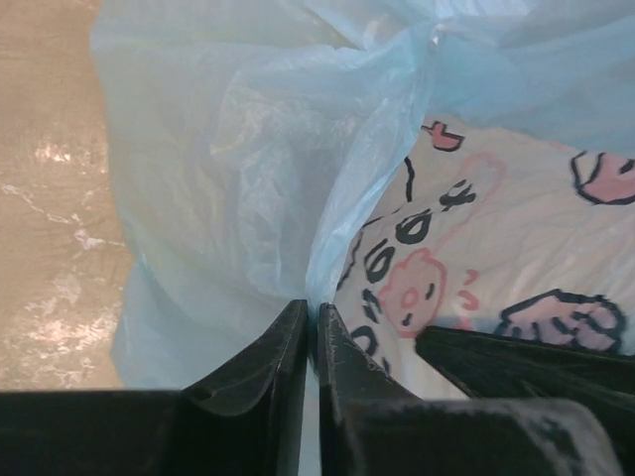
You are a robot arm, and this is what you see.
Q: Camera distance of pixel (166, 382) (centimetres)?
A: Somewhere near 29.4 cm.
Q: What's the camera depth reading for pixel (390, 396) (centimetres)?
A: Maybe 7.4 cm.
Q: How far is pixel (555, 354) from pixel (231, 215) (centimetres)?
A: approx 19.1 cm
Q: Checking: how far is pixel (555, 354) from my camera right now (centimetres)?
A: 12.7 cm or so.
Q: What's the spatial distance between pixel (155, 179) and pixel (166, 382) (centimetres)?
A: Straight line: 13.7 cm.
